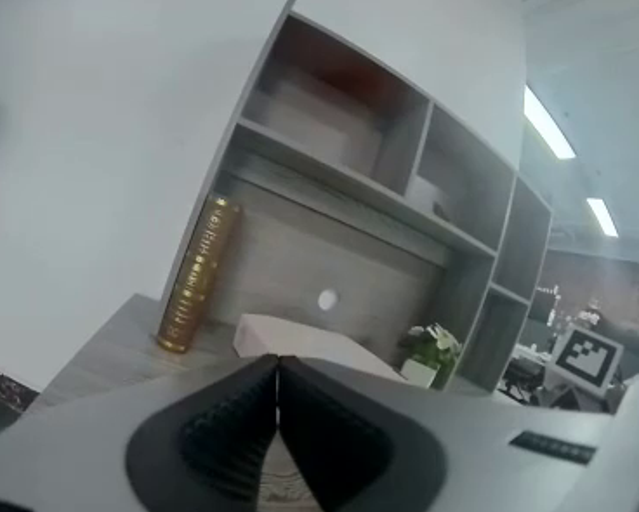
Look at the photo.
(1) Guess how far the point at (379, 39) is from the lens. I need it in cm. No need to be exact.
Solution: About 53 cm
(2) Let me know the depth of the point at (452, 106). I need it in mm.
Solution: About 639 mm
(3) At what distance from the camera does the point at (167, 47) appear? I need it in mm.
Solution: About 361 mm
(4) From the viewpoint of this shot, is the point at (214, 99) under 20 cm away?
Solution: No
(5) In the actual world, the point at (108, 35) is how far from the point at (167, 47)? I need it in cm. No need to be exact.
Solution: About 13 cm
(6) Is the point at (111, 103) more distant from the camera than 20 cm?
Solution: Yes
